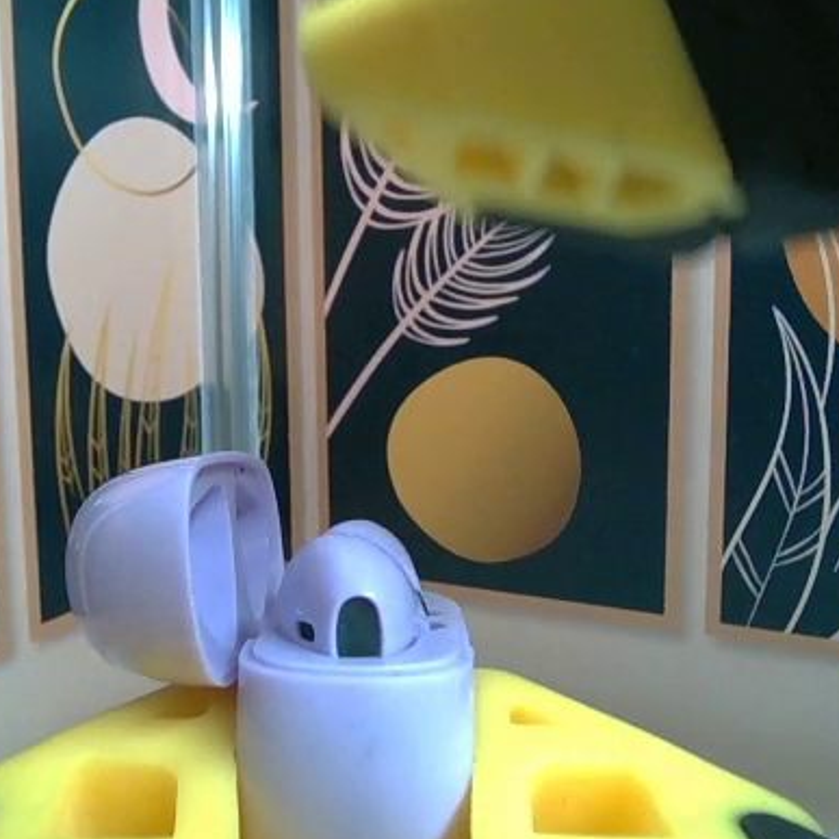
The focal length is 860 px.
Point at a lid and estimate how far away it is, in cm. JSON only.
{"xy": [174, 549], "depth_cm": 7.2}
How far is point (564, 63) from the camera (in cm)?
12.2
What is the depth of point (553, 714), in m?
0.079
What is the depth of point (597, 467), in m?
0.699
